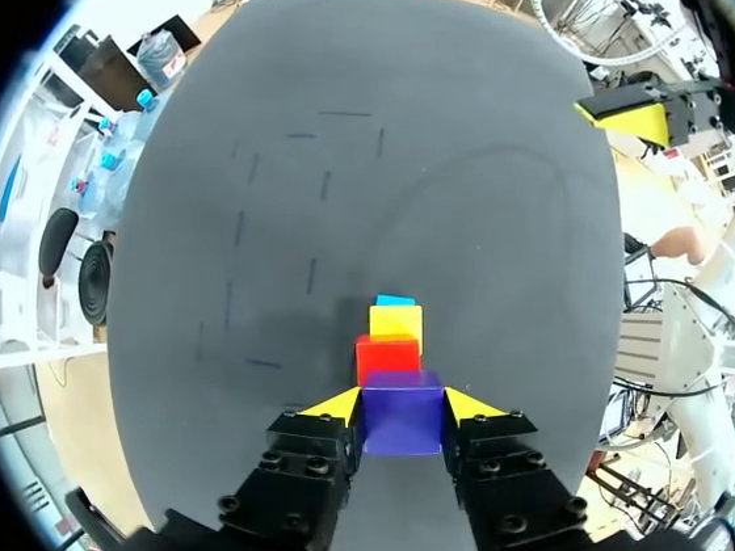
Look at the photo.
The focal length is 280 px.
- How far off is the point at column 349, row 226 from the purple cube @ column 402, row 413?
- Around 18.9 cm.
- whats closer to the camera the purple cube @ column 402, row 413 or the point at column 322, row 227
- The purple cube @ column 402, row 413.
- Please determine how far apart the point at column 344, row 84 and the point at column 231, row 493 are.
- Around 50.8 cm.
- Under 50 cm from the camera, the point at column 231, row 493?
- Yep.
- Estimate how far the point at column 374, row 204 lies from the point at column 439, row 180 in the physical scene.
- Around 7.0 cm.
